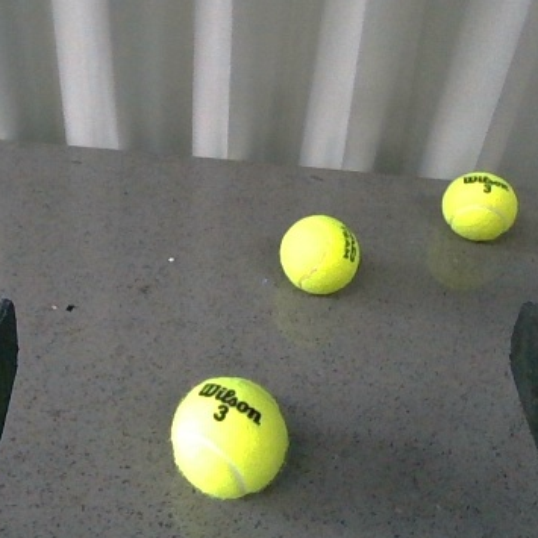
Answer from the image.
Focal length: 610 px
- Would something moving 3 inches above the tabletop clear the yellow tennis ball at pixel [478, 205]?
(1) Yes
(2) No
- 1
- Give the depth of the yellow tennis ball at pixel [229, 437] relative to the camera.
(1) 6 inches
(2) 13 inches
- 2
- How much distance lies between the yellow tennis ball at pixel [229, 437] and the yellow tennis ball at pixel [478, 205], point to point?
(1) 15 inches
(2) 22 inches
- 1
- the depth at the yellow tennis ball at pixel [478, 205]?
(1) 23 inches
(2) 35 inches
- 1
